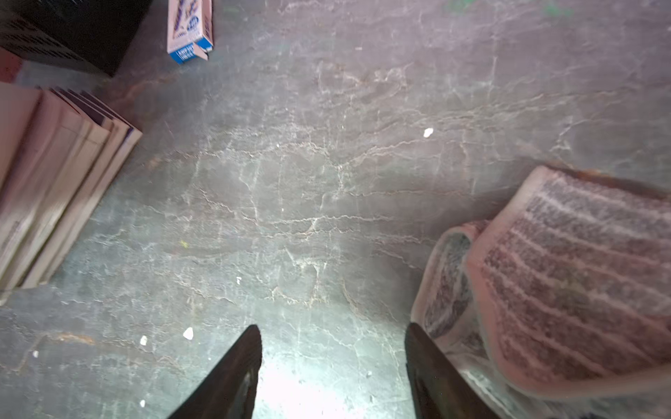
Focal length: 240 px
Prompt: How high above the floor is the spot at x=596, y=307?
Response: 2.5 cm

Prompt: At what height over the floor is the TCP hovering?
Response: 7.0 cm

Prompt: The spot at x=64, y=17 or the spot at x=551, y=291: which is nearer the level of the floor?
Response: The spot at x=551, y=291

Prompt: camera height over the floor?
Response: 17.0 cm

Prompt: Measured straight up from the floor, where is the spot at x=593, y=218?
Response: 1.7 cm

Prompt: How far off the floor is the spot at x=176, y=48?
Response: 1.6 cm

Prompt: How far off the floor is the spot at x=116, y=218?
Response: 0.0 cm

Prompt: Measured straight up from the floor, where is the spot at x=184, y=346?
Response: 0.0 cm

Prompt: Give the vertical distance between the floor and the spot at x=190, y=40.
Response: 1.6 cm

